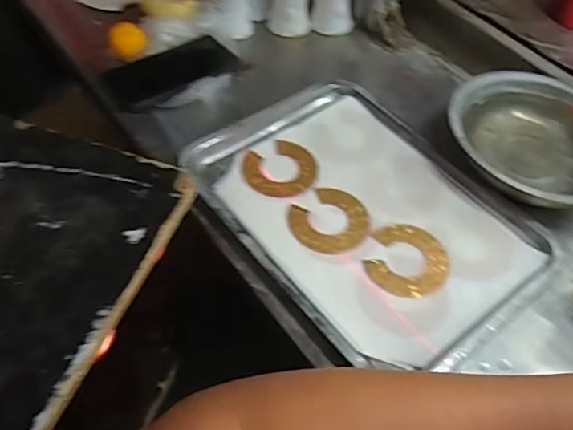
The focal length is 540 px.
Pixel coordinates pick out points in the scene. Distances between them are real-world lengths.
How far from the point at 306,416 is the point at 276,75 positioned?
609 mm

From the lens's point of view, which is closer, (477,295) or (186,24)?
(477,295)

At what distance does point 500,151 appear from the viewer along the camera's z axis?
623 mm

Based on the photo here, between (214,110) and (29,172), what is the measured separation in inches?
9.60

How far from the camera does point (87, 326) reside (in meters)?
0.388

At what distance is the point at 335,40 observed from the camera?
786 millimetres

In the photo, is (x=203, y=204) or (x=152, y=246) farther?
(x=203, y=204)

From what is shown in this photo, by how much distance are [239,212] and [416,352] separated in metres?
0.218

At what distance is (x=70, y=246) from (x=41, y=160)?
0.346ft

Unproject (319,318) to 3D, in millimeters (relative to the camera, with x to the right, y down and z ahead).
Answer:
(29, 90, 465)

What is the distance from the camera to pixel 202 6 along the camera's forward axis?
0.721m

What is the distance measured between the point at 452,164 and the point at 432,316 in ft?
0.630

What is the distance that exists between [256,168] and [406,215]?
0.170 m

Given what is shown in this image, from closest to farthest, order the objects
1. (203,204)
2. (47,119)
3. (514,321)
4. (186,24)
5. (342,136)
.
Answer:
(514,321) → (203,204) → (342,136) → (186,24) → (47,119)

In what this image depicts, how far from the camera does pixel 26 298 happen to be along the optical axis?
0.400m

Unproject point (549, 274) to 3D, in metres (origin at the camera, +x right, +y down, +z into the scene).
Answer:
(0.256, 0.058, 0.517)

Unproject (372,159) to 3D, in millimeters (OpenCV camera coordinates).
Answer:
(97, -63, 601)

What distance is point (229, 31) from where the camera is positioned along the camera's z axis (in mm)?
728

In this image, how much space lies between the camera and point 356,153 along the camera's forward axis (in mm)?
608

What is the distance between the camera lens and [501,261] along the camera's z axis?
1.716 feet

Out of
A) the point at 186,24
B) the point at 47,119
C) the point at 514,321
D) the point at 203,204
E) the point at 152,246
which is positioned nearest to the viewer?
the point at 152,246

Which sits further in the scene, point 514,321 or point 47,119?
point 47,119

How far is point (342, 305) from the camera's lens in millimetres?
491
